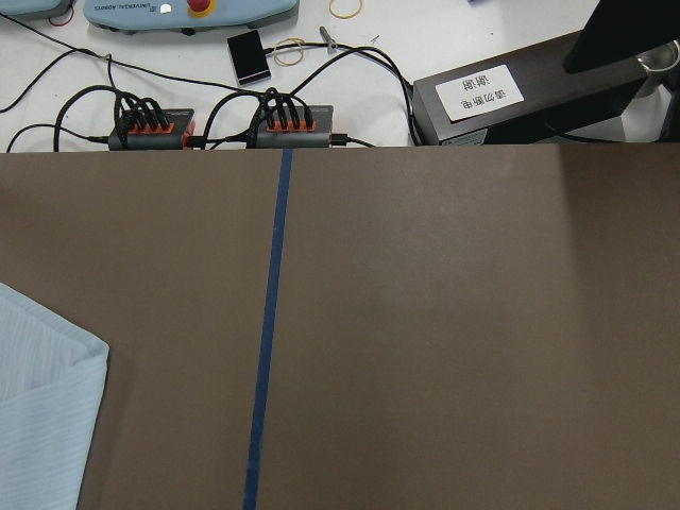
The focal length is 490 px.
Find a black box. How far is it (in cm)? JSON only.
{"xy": [499, 95], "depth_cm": 51.2}
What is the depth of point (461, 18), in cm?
63.7
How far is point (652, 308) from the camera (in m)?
0.394
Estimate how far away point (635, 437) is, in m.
0.365
